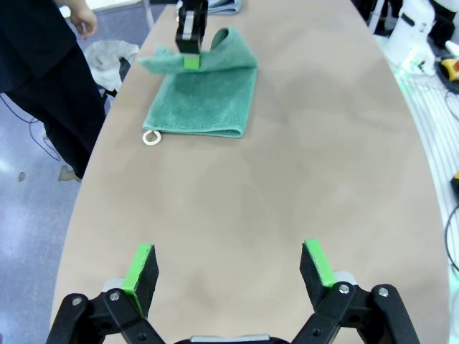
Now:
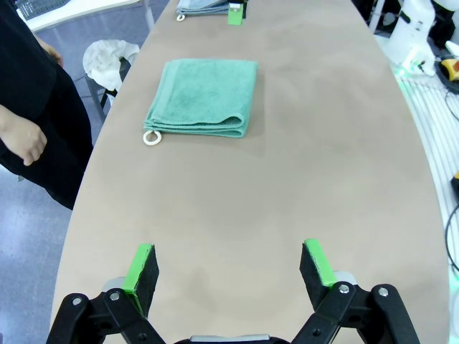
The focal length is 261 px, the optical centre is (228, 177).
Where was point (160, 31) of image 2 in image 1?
[159, 32]
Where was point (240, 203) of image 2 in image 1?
[239, 203]
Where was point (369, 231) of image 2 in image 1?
[368, 231]
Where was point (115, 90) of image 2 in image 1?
[114, 90]
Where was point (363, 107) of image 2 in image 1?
[362, 108]
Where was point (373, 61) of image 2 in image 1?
[372, 62]
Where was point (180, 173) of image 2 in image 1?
[179, 174]
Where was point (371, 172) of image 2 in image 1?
[371, 172]
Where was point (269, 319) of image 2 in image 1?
[268, 319]
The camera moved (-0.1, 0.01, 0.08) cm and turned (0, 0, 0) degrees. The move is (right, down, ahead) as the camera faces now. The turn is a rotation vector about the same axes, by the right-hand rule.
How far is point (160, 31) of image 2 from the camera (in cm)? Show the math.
Match in image 1: (159, 32)
Lens distortion: too large to triangulate
Depth ≈ 58.3 cm
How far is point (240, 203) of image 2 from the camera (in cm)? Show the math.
Match in image 1: (239, 203)
Lens distortion: small
Corrected for the turn = (239, 203) rotated by (0, 0, 0) degrees = (239, 203)
Parallax in x = 239 − 240 = -1 px, too small to triangulate
Depth ≈ 35.8 cm
